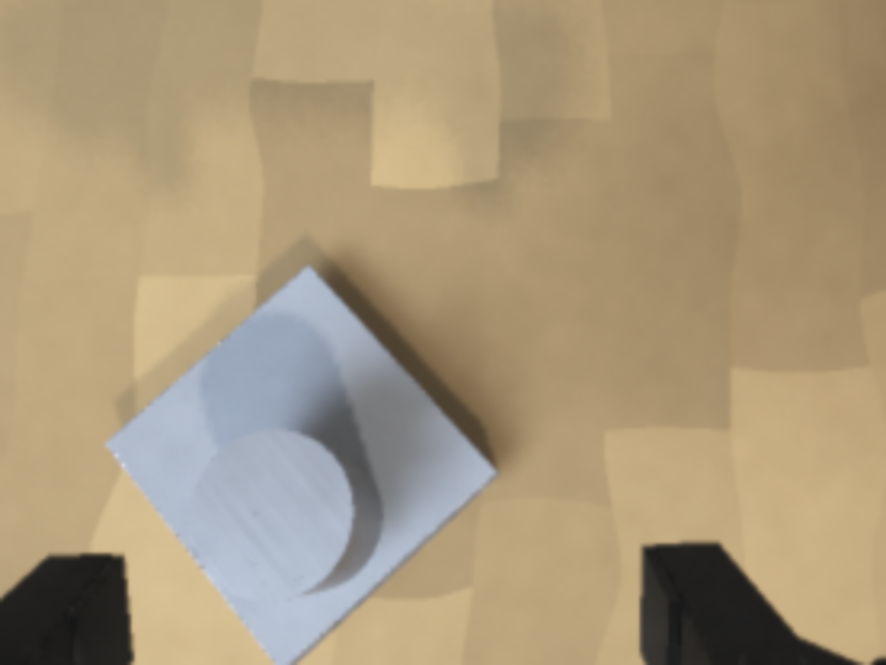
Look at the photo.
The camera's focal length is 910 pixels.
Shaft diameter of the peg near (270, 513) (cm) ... 4
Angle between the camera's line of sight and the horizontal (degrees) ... 76
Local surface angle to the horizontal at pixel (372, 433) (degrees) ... 0
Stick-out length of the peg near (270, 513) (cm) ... 4
